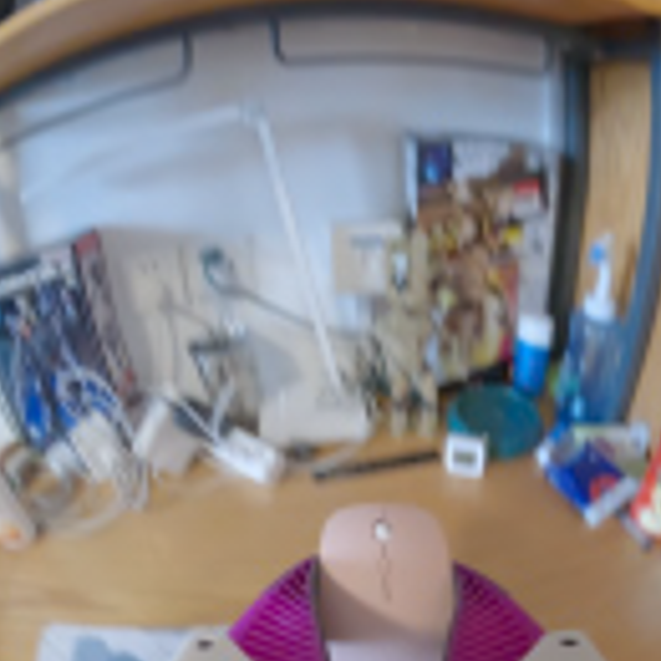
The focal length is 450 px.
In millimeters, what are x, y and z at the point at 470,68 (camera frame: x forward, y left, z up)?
(507, -175, 366)

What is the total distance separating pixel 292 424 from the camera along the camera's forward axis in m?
0.574

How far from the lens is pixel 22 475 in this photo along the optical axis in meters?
0.538

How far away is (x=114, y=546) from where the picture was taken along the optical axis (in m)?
0.428

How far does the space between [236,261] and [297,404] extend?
214 mm

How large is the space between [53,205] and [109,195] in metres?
0.095

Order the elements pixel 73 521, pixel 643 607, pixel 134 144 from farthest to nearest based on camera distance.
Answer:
pixel 134 144, pixel 73 521, pixel 643 607

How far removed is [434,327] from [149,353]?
410mm

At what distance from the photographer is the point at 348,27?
1.550 ft

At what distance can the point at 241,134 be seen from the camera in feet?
1.728

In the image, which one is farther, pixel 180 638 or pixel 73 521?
pixel 73 521

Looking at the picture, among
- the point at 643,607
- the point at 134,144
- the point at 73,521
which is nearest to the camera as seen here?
the point at 643,607

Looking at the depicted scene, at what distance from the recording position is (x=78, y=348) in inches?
21.00

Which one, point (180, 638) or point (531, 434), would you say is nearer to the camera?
point (180, 638)

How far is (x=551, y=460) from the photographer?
46.2 cm

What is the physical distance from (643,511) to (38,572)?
702mm

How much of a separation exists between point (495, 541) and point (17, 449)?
0.716 m

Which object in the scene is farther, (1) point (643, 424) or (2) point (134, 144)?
(2) point (134, 144)

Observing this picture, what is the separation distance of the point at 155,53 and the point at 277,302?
0.403 meters

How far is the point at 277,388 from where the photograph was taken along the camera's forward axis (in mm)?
659

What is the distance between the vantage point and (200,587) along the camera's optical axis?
37.7 cm

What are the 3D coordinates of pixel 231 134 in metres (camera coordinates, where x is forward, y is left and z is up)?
(0.525, 0.131, 0.255)

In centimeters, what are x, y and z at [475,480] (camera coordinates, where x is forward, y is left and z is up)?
(47.3, -16.6, -17.1)
